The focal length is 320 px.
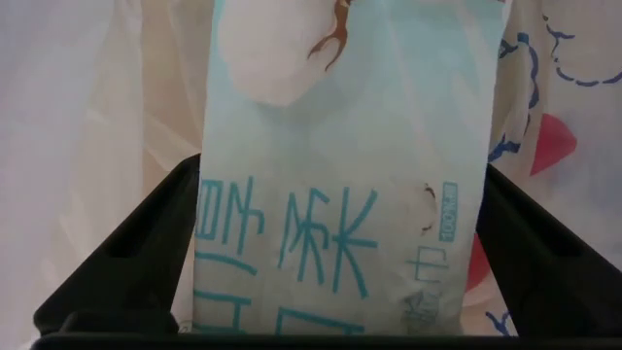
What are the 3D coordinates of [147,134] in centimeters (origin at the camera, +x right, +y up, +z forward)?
(-9.5, 2.4, 18.6)

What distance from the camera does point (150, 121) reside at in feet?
0.613

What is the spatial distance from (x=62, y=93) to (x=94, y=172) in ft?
0.203

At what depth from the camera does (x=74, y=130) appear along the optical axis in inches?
7.83

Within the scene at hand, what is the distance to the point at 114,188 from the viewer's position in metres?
0.186

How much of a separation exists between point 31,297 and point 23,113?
11.9 cm

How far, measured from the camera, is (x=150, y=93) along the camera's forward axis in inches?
7.45

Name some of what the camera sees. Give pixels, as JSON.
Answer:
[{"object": "tissue pack", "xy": [339, 194]}]

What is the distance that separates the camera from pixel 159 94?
188 mm

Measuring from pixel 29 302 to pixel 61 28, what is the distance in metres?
0.176

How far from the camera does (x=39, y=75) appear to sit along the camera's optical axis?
21.2cm

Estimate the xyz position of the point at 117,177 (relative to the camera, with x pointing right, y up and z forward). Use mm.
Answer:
(-113, -1, 187)

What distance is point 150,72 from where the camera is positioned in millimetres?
191

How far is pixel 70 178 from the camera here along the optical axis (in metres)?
0.194

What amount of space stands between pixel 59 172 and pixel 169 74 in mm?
93
